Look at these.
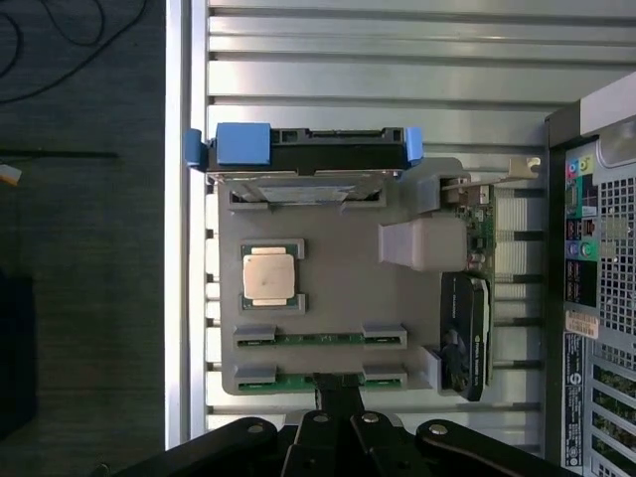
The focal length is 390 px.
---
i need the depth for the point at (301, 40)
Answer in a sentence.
The point at (301, 40) is at a depth of 35.2 centimeters.
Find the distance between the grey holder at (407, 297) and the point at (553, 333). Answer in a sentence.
The direct distance between the grey holder at (407, 297) and the point at (553, 333) works out to 13.3 centimeters.
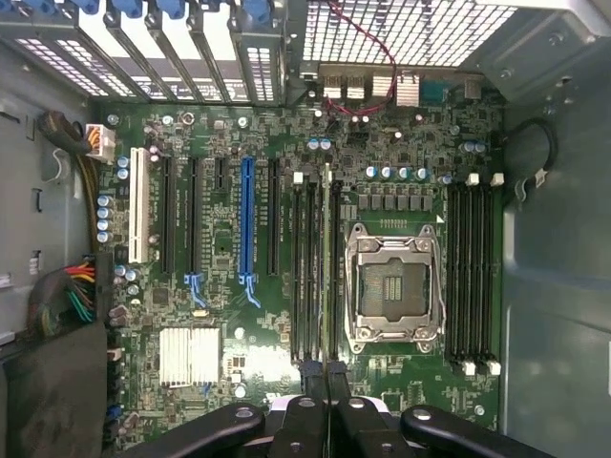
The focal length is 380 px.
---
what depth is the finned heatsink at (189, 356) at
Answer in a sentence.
From the lens, the finned heatsink at (189, 356) is about 28.6 centimeters away.
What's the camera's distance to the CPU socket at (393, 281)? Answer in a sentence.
The depth of the CPU socket at (393, 281) is 29.9 centimeters.
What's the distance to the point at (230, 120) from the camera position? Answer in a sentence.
From the look of it, the point at (230, 120) is 29.6 centimeters from the camera.
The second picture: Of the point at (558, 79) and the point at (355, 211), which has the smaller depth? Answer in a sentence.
Measured from the camera, the closer of the point at (558, 79) and the point at (355, 211) is the point at (558, 79).
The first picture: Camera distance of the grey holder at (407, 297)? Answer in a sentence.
From where the picture was taken, the grey holder at (407, 297) is about 34.8 centimeters away.
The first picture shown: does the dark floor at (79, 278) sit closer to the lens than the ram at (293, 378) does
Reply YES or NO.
NO
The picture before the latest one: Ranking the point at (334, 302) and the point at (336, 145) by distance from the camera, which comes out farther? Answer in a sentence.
Of the point at (334, 302) and the point at (336, 145), the one with the larger depth is the point at (334, 302).
